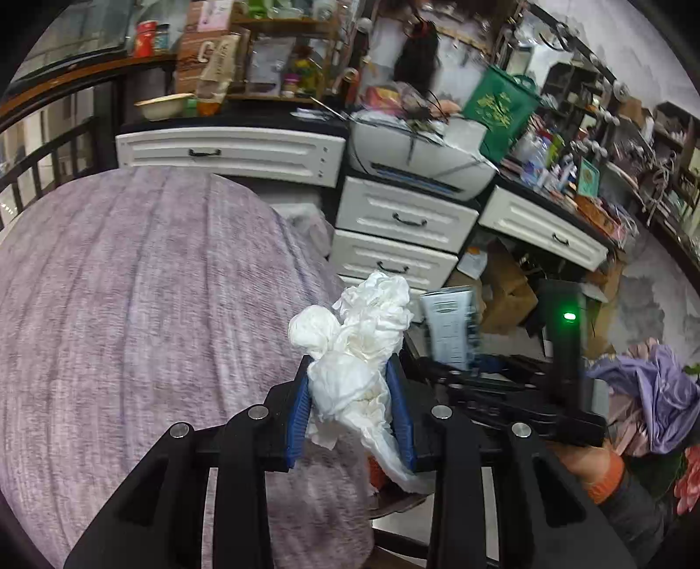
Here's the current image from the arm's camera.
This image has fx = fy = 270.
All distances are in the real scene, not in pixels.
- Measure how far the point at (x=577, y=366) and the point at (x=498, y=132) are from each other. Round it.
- 32 in
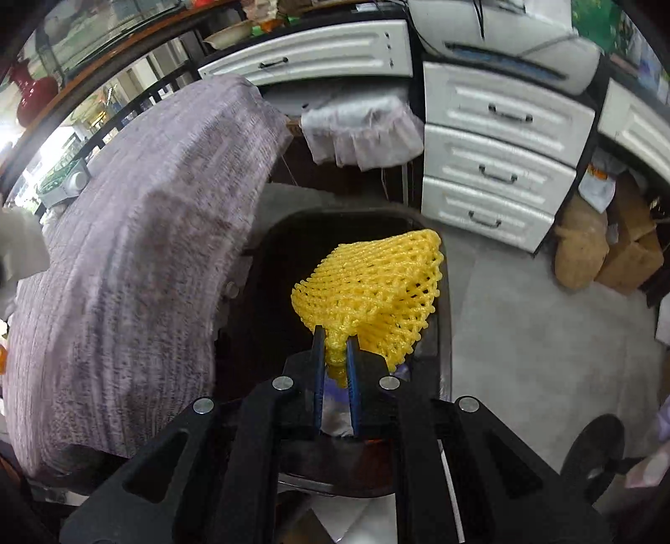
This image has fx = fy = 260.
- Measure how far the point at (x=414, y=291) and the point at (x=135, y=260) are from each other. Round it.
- 6 in
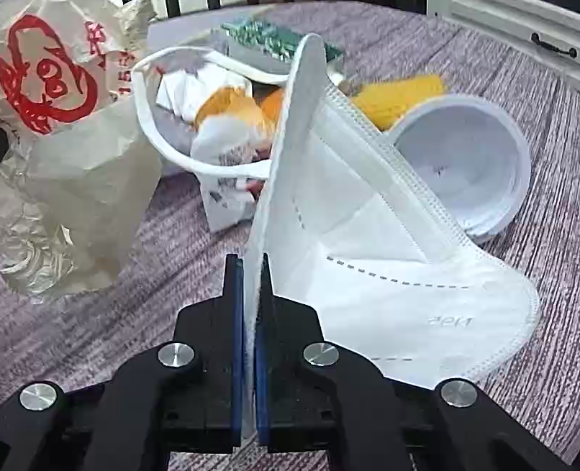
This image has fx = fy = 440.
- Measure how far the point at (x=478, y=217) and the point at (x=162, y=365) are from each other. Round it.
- 9 in
